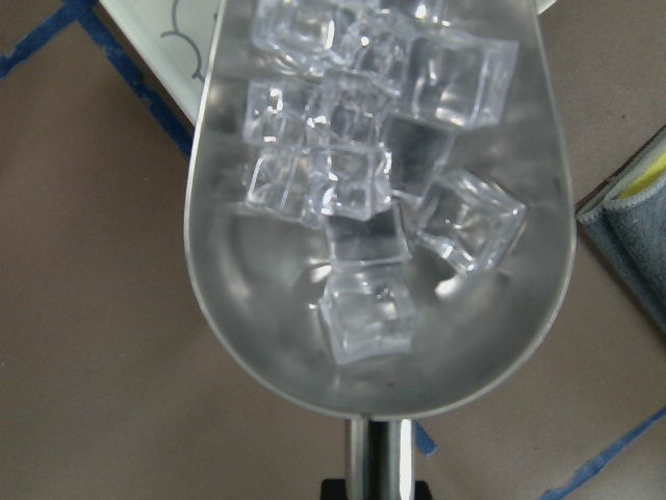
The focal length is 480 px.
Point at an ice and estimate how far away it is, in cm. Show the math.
Location: (468, 219)
Edge pixels: (427, 194), (506, 248)
Span in the image = sqrt((506 - 427)^2 + (248 - 194)^2) = 96 px
True span ≈ 2.8 cm
Depth = focal length * true span / span in the image = 480 * 2.8 / 96 = 14.0 cm
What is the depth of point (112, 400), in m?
0.279
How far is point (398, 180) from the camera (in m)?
0.143
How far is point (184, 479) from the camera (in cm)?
28.6
